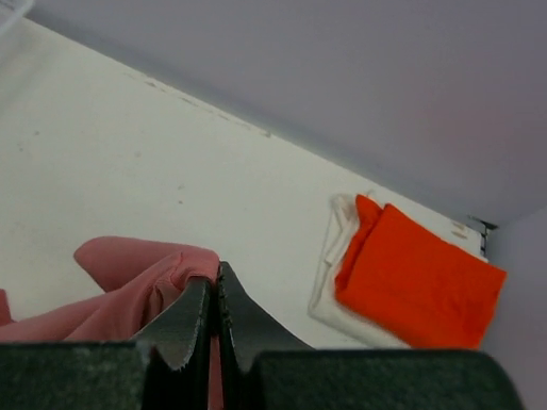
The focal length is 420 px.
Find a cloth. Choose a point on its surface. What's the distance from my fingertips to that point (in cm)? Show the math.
Where the fingertips would meet: at (215, 260), depth ~ 14.9 cm
Cloth: at (408, 280), depth ~ 64.7 cm
Forward = object depth - fingertip depth = 64.7 - 14.9 = 49.8 cm
Right of the fingertips ~ 29.4 cm
Down from the fingertips ~ 9.1 cm
Distance = sqrt(forward**2 + right**2 + down**2) = sqrt(49.8**2 + 29.4**2 + 9.1**2) = 58.5 cm
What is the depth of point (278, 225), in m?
0.70
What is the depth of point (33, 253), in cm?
59.2
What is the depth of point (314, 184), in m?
0.75
